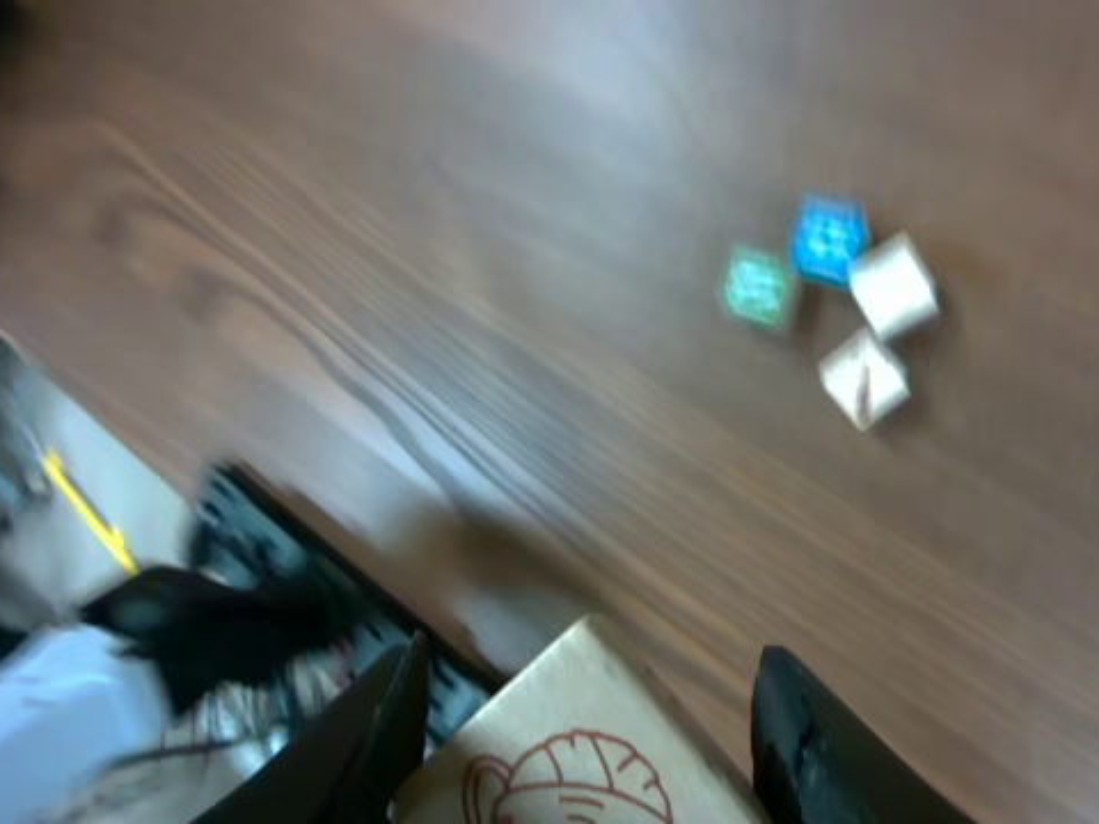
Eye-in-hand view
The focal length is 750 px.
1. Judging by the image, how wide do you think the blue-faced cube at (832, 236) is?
I'd estimate 3.2 centimeters.
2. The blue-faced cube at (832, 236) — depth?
About 35.5 centimeters from the camera.
